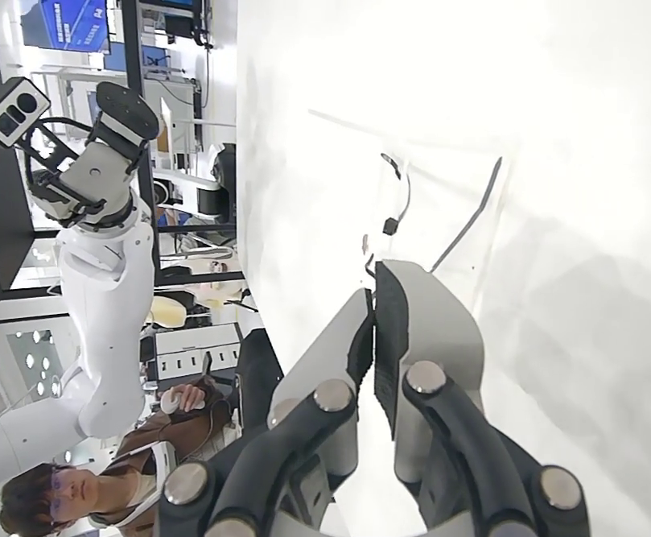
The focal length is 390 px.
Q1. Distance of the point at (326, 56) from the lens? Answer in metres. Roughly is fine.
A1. 0.27 m

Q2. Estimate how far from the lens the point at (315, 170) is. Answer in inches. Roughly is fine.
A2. 12 in

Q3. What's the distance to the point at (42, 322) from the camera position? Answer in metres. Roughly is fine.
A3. 4.77 m

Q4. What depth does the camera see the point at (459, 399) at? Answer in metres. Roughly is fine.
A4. 0.07 m

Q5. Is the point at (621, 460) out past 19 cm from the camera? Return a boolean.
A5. False

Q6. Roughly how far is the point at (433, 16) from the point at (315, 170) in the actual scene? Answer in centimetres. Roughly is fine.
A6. 16 cm

